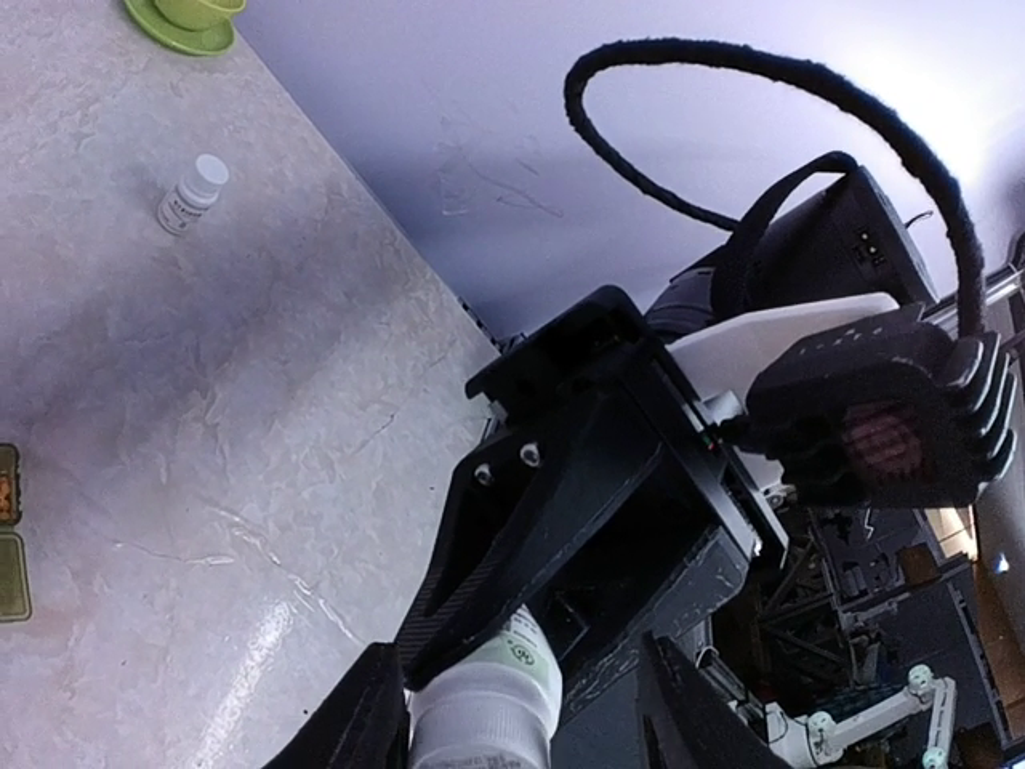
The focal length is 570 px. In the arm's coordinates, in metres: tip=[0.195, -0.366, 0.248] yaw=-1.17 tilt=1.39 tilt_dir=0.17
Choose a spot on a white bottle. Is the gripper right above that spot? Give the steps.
White bottle: at (489, 712)
Where the gripper would land: (504, 670)
Offset right in the image ≈ -0.005 m
Offset up in the image ≈ -0.010 m
Image right, in the arm's axes = (cos(yaw), sin(yaw)) = (cos(-1.17), sin(-1.17)) = (0.390, -0.921)
Image up, in the arm's axes = (-sin(yaw), cos(yaw)) = (0.921, 0.390)
Move = offset right × image right + offset up × image up = -0.005 × (0.390, -0.921) + (-0.010) × (0.921, 0.390) = (-0.011, 0.001) m
New position = tip + move = (0.195, -0.366) + (-0.011, 0.001) = (0.184, -0.365) m
Length of the move = √((-0.011)² + 0.001²) = 0.011 m
Lined up (within 0.02 m)? 0.011 < 0.02, so yes
